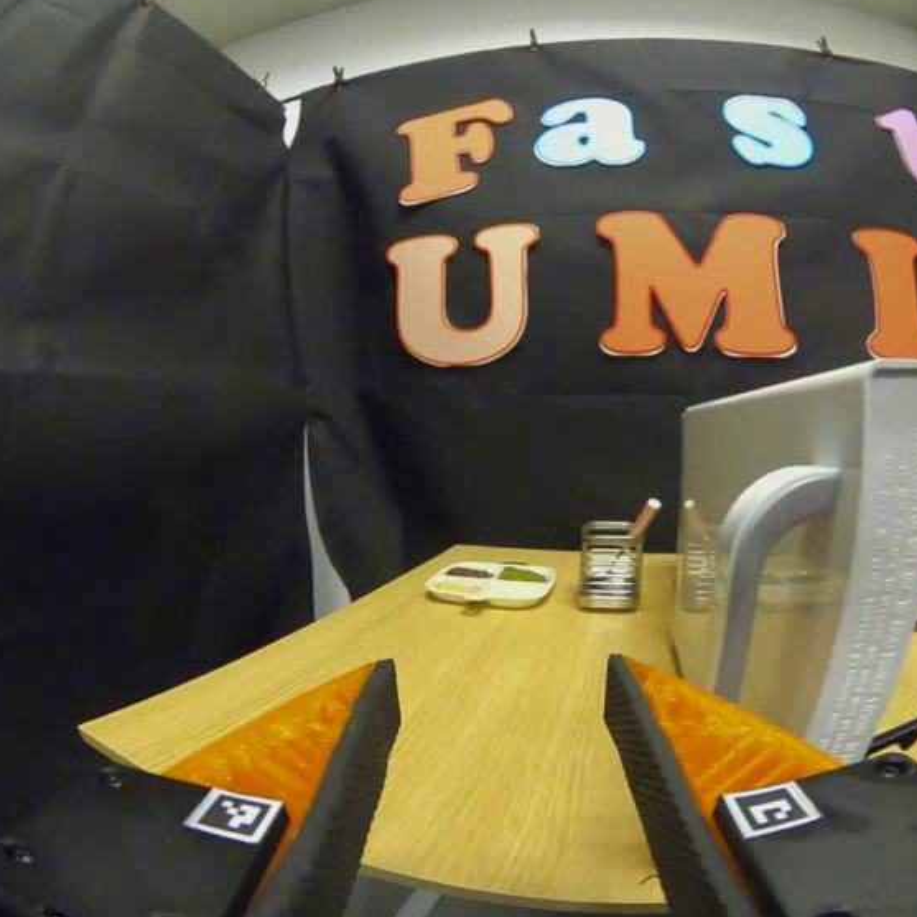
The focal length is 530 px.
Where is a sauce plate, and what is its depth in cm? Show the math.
Location: (491, 583)
Edge pixels: (425, 585), (555, 585)
Apparent size = 555 - 425 = 130 px
Real size ≈ 17.0 cm
Depth = focal length * real size / apparent size = 530 * 17.0 / 130 = 69.3 cm
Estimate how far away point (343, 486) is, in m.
1.102
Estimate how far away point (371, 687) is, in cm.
13.0
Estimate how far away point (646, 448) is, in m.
0.923
